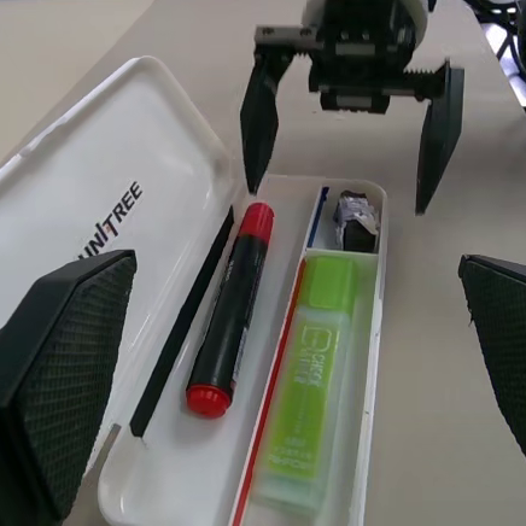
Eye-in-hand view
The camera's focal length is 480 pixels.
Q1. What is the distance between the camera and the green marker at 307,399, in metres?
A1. 0.181 metres from the camera.

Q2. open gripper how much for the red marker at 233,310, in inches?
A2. The red marker at 233,310: about 0.7 inches.

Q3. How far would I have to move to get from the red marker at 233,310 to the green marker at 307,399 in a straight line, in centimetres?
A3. Looks like 5.2 centimetres.

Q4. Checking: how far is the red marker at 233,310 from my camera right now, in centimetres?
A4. 21.1 centimetres or so.

